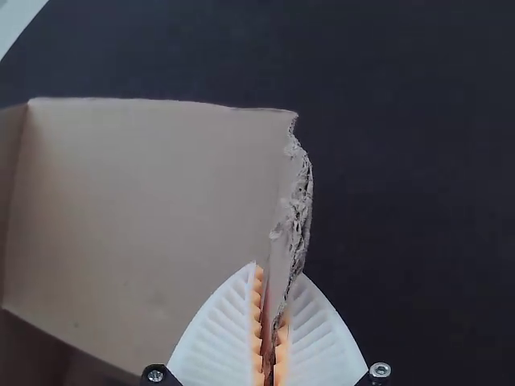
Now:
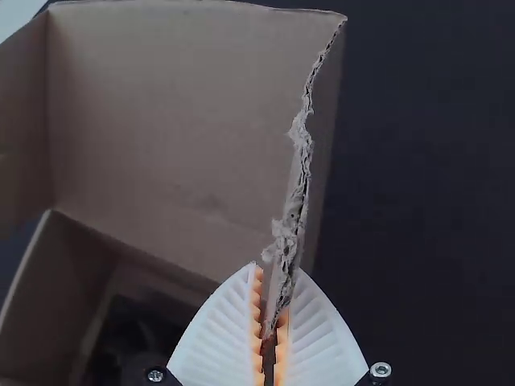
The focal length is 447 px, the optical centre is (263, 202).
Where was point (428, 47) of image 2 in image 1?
[363, 87]
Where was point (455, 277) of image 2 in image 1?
[413, 336]
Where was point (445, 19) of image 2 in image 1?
[381, 52]
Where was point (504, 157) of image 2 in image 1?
[457, 195]
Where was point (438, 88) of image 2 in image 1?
[378, 131]
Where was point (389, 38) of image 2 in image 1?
[321, 83]
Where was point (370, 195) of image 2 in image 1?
[311, 262]
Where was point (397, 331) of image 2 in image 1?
out of view
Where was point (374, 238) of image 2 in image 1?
hidden
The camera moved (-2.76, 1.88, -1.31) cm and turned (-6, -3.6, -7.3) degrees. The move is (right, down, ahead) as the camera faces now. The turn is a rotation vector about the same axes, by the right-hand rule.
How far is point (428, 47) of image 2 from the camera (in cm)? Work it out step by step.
Same point in image 1: (363, 87)
Lens distortion: too large to triangulate
Depth by eye: about 35.3 cm
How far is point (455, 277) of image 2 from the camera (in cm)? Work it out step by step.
Same point in image 1: (413, 336)
Lens distortion: too large to triangulate
Depth by eye: about 26.3 cm
